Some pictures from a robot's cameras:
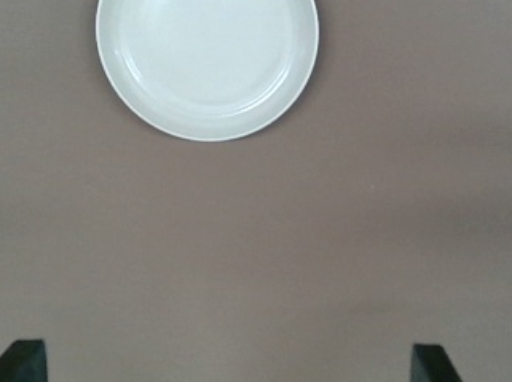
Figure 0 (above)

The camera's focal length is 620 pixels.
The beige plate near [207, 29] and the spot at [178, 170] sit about 0.14m from each other.
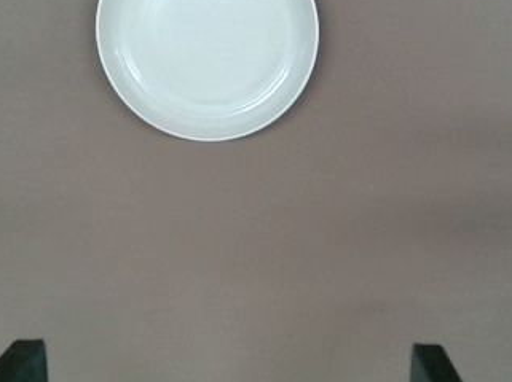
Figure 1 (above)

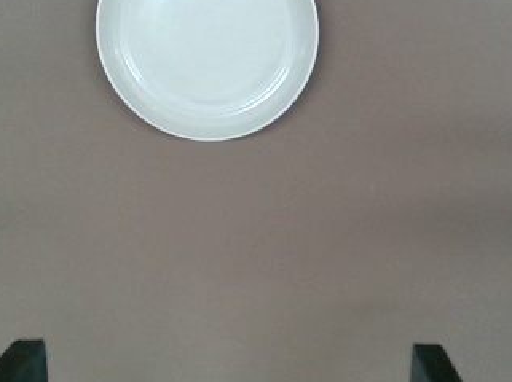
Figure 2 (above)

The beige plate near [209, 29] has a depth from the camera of 0.56m.
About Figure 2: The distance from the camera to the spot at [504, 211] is 0.62m.
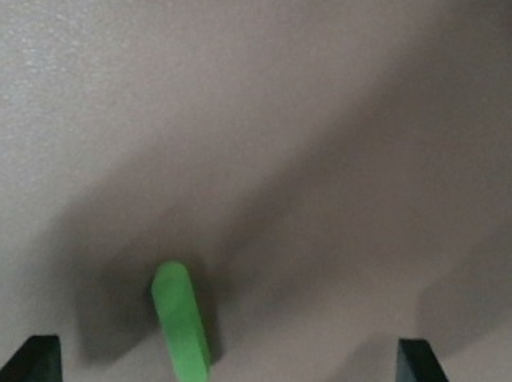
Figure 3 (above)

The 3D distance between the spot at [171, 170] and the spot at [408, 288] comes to 0.07m.
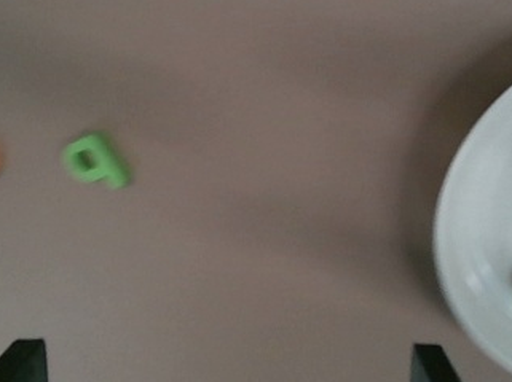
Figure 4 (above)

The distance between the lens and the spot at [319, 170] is 0.31m.
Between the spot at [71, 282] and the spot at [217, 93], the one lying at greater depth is the spot at [71, 282].
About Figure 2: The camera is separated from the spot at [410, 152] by 0.60m.
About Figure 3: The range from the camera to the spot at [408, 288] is 0.16m.
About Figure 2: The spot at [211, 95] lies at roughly 0.58m from the camera.
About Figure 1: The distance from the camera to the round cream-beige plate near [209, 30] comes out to 0.56m.
